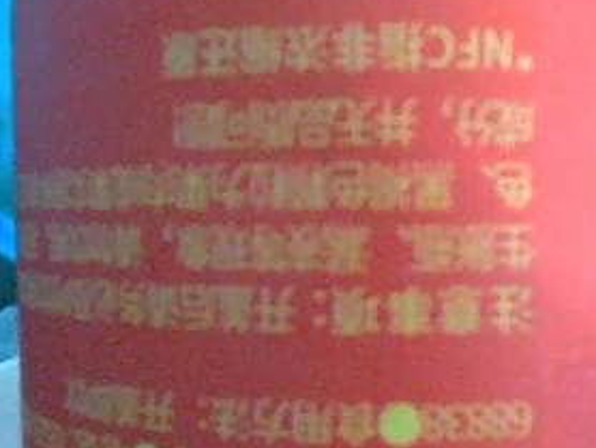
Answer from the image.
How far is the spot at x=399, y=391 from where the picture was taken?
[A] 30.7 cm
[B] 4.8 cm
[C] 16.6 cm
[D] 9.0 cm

B

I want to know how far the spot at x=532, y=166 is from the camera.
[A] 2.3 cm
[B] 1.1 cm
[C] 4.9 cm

C

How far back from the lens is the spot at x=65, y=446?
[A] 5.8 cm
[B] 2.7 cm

A

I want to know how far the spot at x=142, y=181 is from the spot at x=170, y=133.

0.4 cm.

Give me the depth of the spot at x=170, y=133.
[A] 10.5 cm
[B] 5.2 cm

B

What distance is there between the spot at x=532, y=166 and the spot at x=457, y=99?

0.6 cm.

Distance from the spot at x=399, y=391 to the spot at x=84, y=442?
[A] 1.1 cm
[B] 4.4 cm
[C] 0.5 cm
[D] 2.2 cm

D

